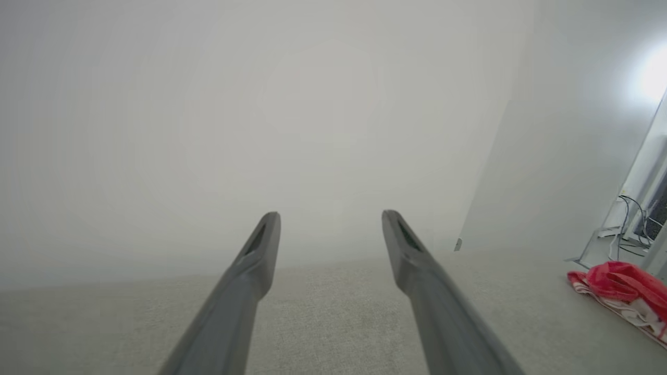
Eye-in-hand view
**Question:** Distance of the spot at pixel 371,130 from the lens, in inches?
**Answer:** 18.9 in.

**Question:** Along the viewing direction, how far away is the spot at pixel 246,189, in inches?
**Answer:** 17.0 in.

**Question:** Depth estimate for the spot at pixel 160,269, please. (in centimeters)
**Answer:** 41.3 cm.

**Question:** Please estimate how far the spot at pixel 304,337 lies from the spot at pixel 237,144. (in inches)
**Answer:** 11.2 in.

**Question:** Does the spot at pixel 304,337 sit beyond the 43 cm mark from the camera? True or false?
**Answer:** False.

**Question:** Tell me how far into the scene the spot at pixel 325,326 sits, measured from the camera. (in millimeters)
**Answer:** 263 mm.

